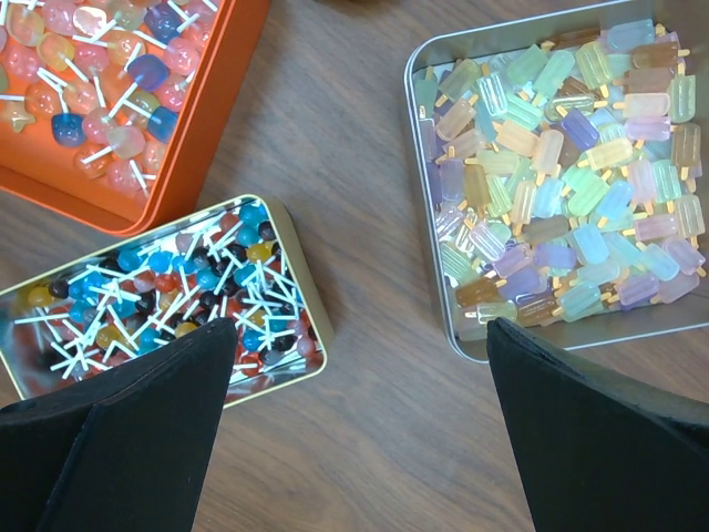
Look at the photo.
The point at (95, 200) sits 30 cm from the camera.
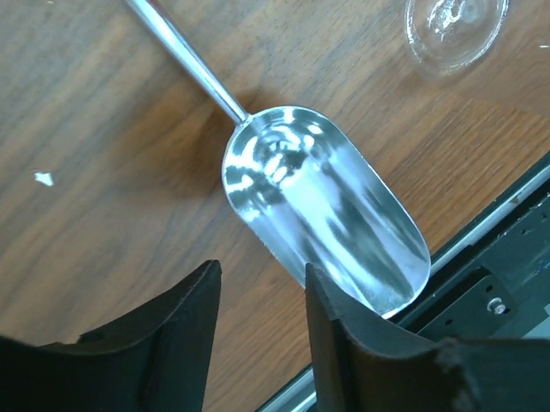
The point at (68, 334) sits 20 cm from the camera.
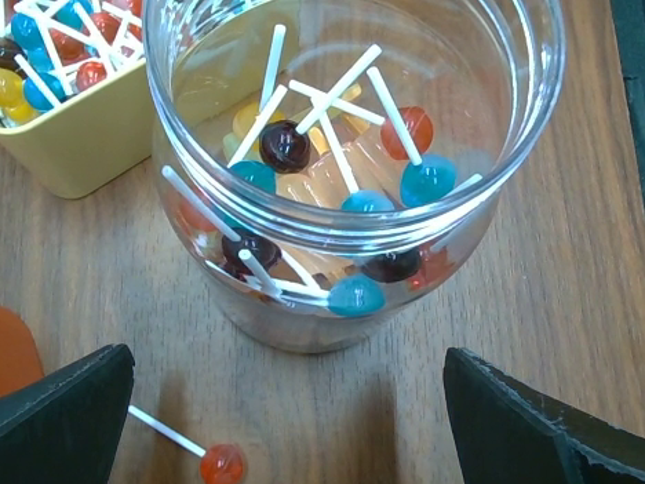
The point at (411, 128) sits 14 cm from the camera.
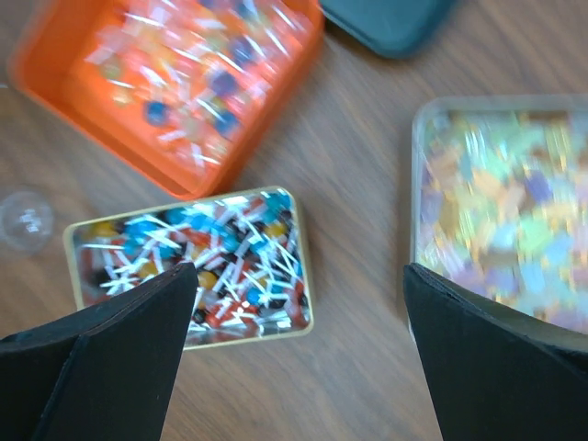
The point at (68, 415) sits 7 cm from the camera.
